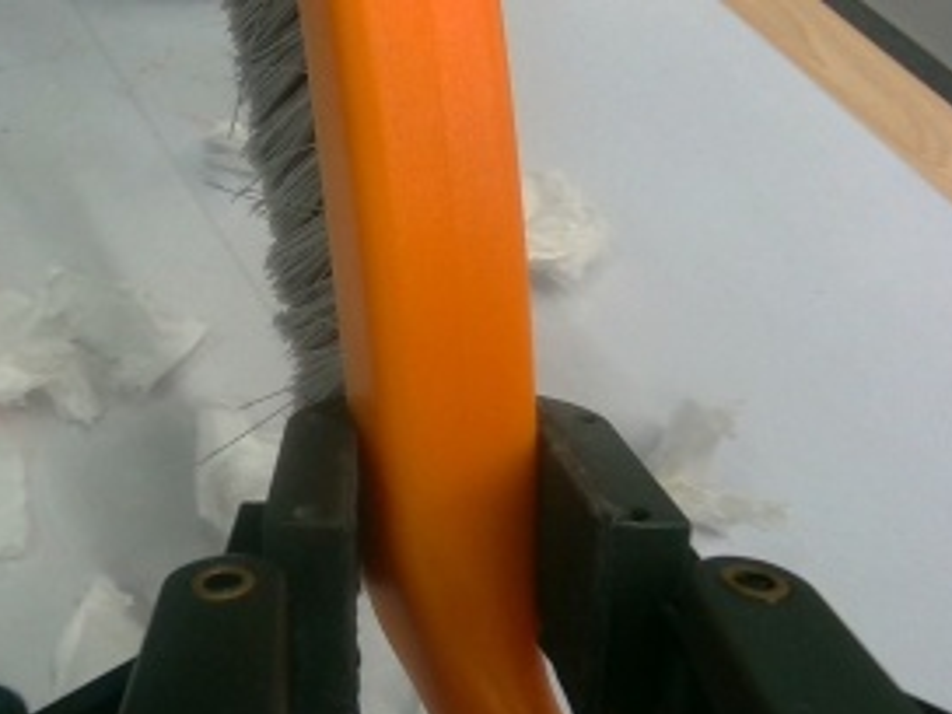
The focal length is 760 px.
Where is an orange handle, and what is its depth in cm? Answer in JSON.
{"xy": [407, 61], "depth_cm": 8.3}
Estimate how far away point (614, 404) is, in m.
0.262
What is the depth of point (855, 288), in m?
0.304
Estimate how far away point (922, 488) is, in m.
0.263
